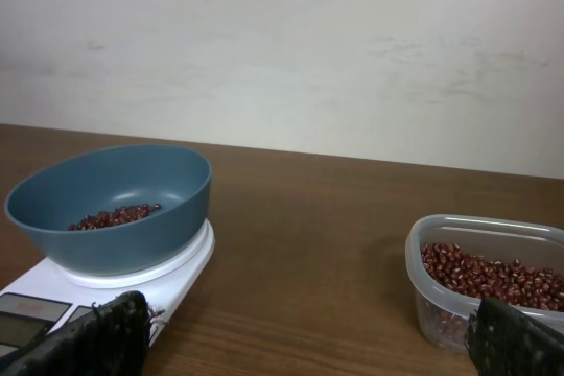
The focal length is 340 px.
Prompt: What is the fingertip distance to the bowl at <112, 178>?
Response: 368 mm from the fingertips.

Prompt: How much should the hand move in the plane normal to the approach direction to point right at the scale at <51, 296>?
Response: Move the gripper 232 mm to the left and 139 mm down.

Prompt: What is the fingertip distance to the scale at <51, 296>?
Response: 312 mm from the fingertips.

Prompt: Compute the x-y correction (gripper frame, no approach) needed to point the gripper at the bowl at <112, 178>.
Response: To line the gripper up with the bowl at <112, 178> in its own frame, it should move 230 mm to the left and 77 mm down.

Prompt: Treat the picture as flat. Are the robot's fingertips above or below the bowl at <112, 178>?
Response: In the picture, the robot's fingertips are below the bowl at <112, 178>.

